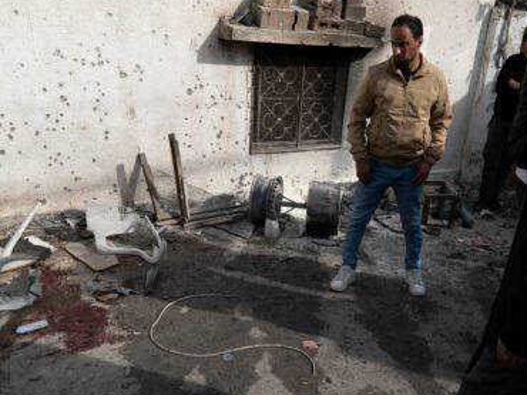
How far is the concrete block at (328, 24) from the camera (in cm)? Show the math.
Edges: (309, 23), (342, 25)
Actual span ≈ 36.8 cm
Apparent span = √((342 − 309)² + (25 − 23)²) = 33 px
Focal length ≈ 500 px
Distance = focal length × actual span ÷ apparent span = 500 × 36.8 ÷ 33 = 557.6 cm
